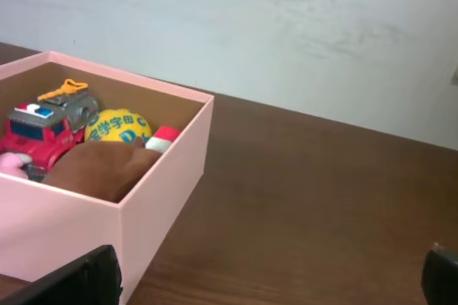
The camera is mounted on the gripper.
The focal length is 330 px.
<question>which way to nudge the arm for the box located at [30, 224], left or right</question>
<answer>Left.</answer>
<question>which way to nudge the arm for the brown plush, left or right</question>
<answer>Left.</answer>
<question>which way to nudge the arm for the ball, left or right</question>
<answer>Left.</answer>
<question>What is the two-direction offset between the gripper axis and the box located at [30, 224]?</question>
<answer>Left: 155 mm and down: 59 mm.</answer>
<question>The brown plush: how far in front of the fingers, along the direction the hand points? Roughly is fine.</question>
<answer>149 mm.</answer>
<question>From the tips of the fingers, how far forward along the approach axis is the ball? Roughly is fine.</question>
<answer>231 mm.</answer>
